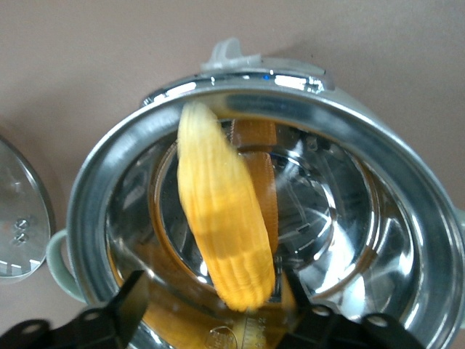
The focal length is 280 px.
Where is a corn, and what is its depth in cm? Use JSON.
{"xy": [220, 203], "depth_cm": 15.0}
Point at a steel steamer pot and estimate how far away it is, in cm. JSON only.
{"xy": [372, 238], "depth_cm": 20.4}
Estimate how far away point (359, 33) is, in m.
0.23
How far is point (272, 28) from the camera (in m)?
0.24
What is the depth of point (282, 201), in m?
0.22
